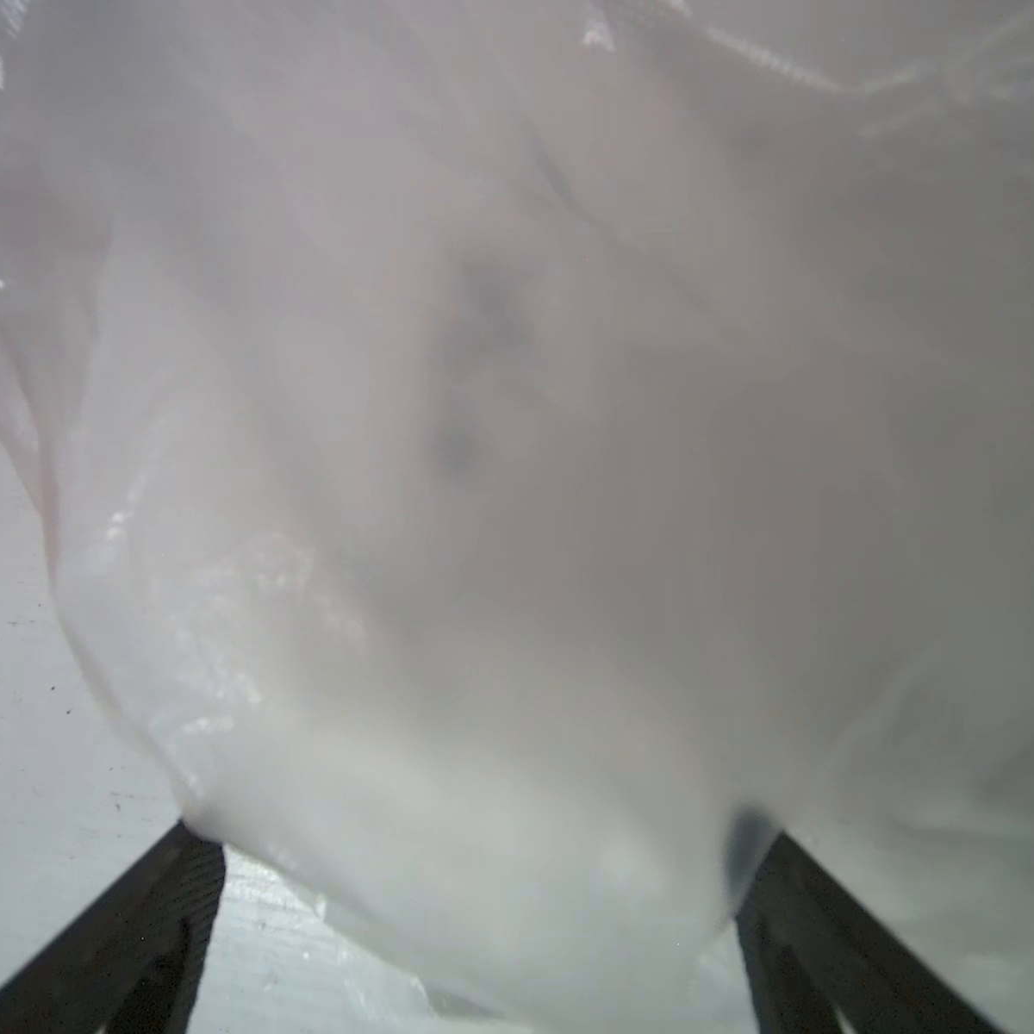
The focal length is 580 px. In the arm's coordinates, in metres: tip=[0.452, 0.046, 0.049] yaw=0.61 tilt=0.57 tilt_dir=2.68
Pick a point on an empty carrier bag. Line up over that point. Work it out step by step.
Empty carrier bag: at (545, 450)
Spot straight below the gripper: (523, 762)
Gap right in the picture ≈ 0.005 m
Gap up in the picture ≈ 0.063 m
Picture right, in the arm's axes = (cos(yaw), sin(yaw)) = (cos(0.61), sin(0.61)) = (0.820, 0.573)
Picture up, in the arm's axes = (-sin(yaw), cos(yaw)) = (-0.573, 0.820)
Move = gap right × picture right + gap up × picture up = 0.005 × (0.820, 0.573) + 0.063 × (-0.573, 0.820) = (-0.032, 0.055) m
New position = tip + move = (0.452, 0.046) + (-0.032, 0.055) = (0.420, 0.101) m
Distance to move = √((-0.032)² + 0.055²) = 0.064 m
Lined up to begin with (within 0.02 m)? 0.064 ≥ 0.02, so no
